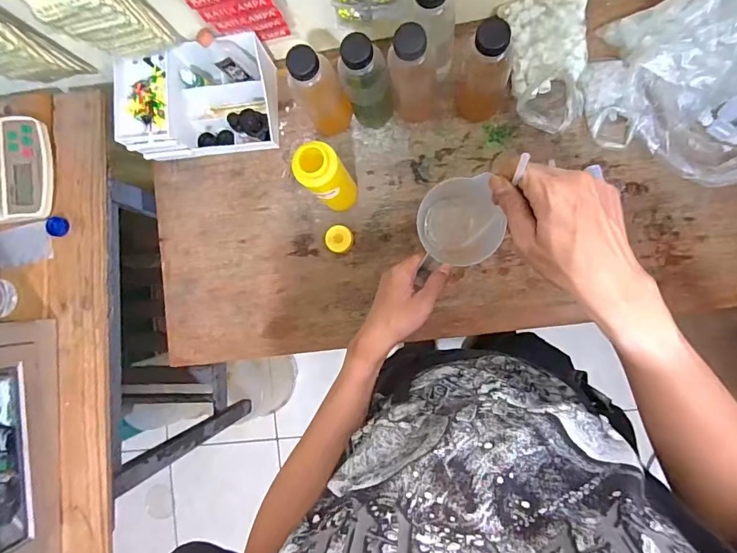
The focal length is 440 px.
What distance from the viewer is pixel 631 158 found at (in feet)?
2.19

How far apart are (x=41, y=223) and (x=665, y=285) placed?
96.0 centimetres

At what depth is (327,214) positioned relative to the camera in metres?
0.73

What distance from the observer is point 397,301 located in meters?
0.50

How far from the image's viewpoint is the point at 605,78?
0.65 meters

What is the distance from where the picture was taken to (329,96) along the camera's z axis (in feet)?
2.07

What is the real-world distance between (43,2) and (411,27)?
0.41 meters

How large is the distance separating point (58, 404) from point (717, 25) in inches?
41.84

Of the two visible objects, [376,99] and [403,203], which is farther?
[403,203]

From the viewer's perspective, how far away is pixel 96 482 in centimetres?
66.2

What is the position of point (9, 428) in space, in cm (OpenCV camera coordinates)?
(-51.1, 21.7, 63.0)

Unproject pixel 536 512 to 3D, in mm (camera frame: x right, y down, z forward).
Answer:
(104, 146, 274)

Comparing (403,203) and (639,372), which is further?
(403,203)

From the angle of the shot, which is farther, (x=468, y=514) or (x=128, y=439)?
(x=128, y=439)

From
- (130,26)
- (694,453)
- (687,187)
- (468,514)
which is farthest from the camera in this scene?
(687,187)

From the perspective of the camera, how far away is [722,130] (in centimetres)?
63.7

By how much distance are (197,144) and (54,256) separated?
0.933ft

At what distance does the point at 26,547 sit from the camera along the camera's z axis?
0.61m

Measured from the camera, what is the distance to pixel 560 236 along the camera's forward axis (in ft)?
1.10

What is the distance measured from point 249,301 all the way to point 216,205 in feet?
0.57

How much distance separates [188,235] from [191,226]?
0.050 ft

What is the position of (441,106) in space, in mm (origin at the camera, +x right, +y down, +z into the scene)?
(116, -269, 701)

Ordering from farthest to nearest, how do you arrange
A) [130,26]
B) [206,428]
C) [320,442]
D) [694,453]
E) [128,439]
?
[128,439] > [206,428] > [130,26] > [320,442] > [694,453]
